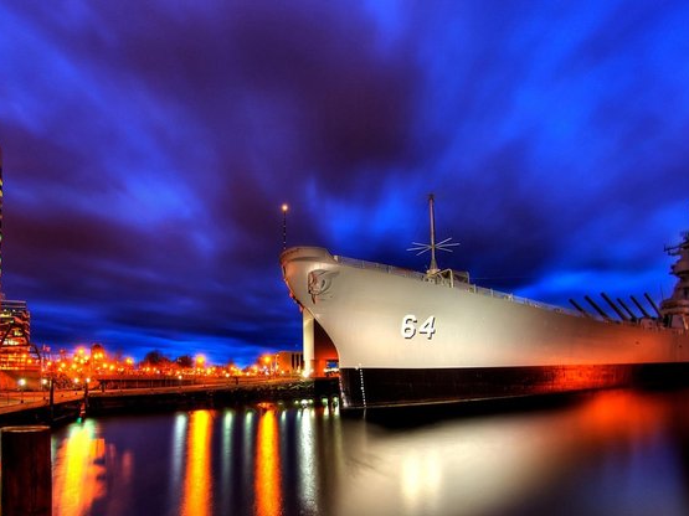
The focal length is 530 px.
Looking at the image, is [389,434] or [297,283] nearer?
[389,434]

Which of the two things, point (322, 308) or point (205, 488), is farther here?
point (322, 308)

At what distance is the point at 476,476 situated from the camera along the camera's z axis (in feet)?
47.7

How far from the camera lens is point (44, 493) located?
3.87 metres

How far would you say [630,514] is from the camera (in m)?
11.7

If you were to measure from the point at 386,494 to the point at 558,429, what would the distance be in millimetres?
11843

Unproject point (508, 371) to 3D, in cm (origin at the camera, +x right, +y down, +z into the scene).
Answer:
(853, 595, 2859)

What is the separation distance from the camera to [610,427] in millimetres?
22560

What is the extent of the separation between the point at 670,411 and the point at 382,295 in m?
16.3

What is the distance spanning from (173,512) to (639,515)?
9816mm

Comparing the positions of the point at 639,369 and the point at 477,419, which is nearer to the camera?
the point at 477,419

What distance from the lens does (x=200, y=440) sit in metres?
20.6

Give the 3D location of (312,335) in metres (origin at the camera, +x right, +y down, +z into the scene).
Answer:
(-2.31, 5.44, 37.30)

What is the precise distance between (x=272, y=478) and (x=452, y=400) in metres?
14.4

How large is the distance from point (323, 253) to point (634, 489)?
15.1 meters

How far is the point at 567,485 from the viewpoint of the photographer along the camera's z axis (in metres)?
13.8

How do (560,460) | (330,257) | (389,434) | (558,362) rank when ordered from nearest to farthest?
(560,460) < (389,434) < (330,257) < (558,362)

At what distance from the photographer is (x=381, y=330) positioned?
24.8 meters

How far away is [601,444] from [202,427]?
1663 cm

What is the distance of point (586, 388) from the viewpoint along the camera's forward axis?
35905 millimetres

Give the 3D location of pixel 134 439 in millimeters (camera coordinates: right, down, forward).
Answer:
(-8464, 7329, 20928)

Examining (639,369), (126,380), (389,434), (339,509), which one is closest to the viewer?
(339,509)

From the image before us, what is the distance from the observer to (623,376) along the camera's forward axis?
40004mm
